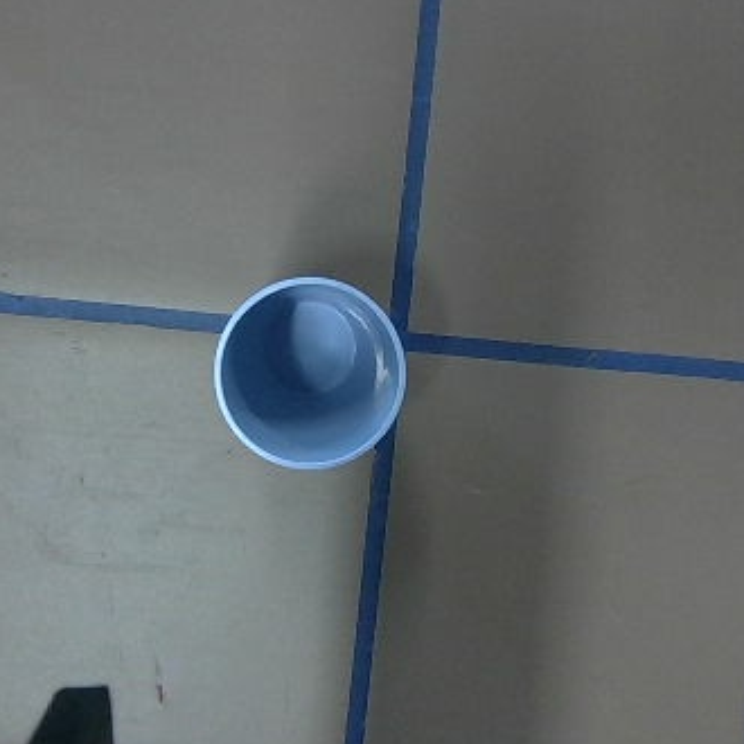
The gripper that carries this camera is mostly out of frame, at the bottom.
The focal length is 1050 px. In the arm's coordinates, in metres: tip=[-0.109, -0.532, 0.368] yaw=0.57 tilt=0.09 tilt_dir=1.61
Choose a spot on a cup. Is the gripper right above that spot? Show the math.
Cup: at (307, 355)
Where the gripper would land: (347, 454)
Gap right in the image ≈ -0.015 m
Gap up in the image ≈ 0.037 m
Image right, in the arm's axes = (cos(yaw), sin(yaw)) = (cos(0.57), sin(0.57)) = (0.842, 0.540)
Image up, in the arm's axes = (-sin(yaw), cos(yaw)) = (-0.540, 0.842)
Move = gap right × image right + gap up × image up = -0.015 × (0.842, 0.540) + 0.037 × (-0.540, 0.842) = (-0.033, 0.023) m
New position = tip + move = (-0.109, -0.532) + (-0.033, 0.023) = (-0.142, -0.509) m
Length of the move = √((-0.033)² + 0.023²) = 0.040 m
Lined up (within 0.02 m)? 0.040 ≥ 0.02, so no
